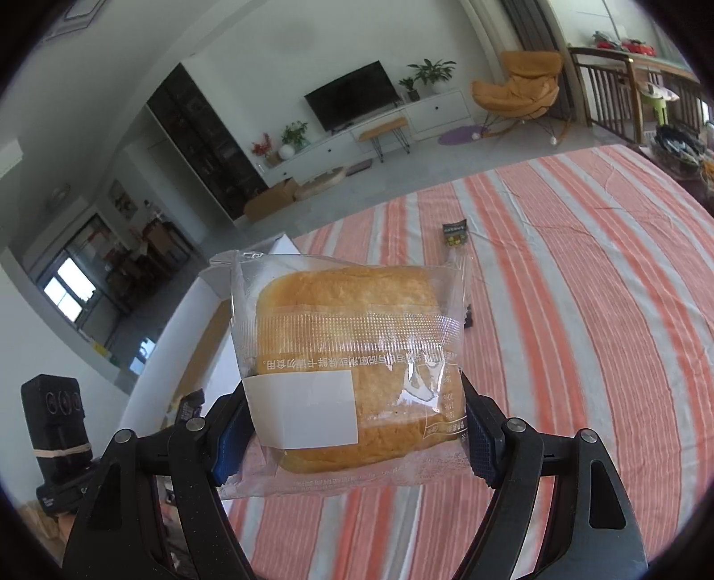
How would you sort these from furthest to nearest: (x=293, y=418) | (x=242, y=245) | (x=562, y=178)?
(x=242, y=245) > (x=562, y=178) > (x=293, y=418)

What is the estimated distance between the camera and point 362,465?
0.077 metres

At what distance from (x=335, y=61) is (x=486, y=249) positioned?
2824 millimetres

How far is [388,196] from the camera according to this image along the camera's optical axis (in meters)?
1.859

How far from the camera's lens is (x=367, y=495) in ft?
0.716

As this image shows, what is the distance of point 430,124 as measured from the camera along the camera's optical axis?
2213 mm

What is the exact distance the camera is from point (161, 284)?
3703mm

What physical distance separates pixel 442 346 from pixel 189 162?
3.892 m

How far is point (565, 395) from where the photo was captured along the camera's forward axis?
7.43 inches

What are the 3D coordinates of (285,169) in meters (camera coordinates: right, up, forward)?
(-0.764, 1.408, 2.819)

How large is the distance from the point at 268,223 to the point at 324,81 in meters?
1.646

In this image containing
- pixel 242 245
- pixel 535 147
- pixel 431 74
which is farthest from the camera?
pixel 242 245

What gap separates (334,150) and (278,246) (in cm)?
252.7

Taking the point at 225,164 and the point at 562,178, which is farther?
the point at 225,164

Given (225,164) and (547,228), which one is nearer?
(547,228)

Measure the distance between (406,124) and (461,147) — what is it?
22.74 inches

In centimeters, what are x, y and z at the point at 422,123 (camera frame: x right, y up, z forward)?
(66.8, 164.7, 222.9)

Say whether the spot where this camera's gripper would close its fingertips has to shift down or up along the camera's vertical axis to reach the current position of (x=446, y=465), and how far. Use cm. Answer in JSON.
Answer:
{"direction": "down", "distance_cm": 2.4}

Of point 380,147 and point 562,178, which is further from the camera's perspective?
point 380,147

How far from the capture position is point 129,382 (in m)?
2.107

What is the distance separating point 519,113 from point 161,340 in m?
2.100

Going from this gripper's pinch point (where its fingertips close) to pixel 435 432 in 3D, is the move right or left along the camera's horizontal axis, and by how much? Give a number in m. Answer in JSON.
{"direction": "right", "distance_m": 0.026}

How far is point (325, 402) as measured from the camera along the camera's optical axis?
78 mm

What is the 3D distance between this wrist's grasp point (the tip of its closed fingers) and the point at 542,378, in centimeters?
20.8

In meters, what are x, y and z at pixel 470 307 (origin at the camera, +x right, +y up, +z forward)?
(0.145, -0.016, 0.318)

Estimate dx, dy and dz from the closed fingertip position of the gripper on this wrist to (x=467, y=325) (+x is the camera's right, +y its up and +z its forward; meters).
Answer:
(0.132, 0.001, 0.170)

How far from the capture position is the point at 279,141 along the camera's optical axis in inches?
106.89
